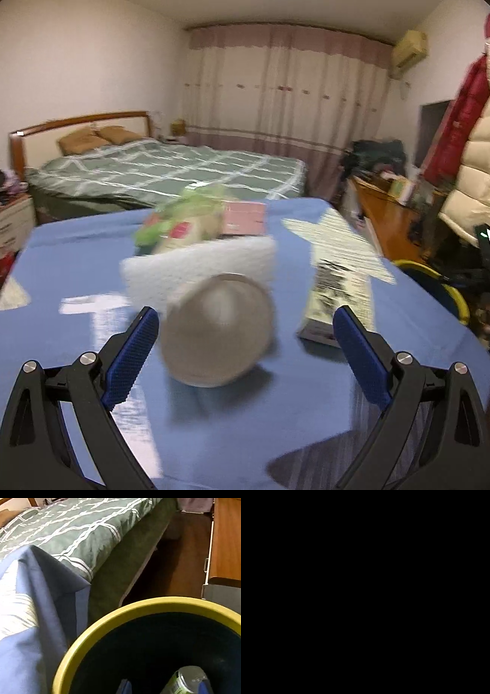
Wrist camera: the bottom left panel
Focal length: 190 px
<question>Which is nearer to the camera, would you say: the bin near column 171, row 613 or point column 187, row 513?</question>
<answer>the bin near column 171, row 613</answer>
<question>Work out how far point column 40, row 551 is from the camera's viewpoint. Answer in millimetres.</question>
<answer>334 mm</answer>
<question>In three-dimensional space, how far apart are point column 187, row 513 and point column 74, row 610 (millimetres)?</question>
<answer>2628 mm</answer>
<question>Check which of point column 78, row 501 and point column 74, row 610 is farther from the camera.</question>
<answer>point column 78, row 501</answer>
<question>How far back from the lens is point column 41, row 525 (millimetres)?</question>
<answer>1413 mm</answer>
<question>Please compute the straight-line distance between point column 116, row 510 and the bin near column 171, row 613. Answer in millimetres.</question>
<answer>960 mm</answer>
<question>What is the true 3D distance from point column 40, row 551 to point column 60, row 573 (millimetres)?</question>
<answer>65 mm</answer>
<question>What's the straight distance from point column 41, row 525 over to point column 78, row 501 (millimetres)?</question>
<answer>518 mm</answer>
